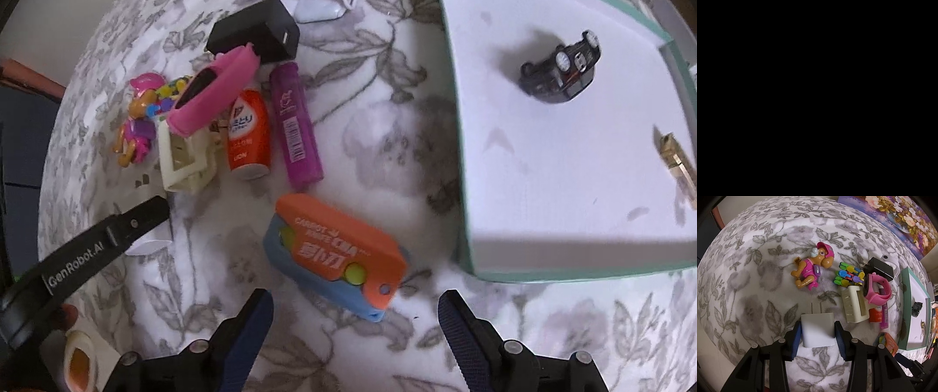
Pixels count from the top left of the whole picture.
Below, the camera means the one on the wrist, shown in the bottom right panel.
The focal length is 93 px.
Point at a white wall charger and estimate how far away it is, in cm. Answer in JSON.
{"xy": [817, 331], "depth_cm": 10.3}
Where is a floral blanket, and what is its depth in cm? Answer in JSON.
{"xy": [757, 286], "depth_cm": 13.1}
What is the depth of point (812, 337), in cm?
10.1
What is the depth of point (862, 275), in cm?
12.4
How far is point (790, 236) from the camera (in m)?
0.158
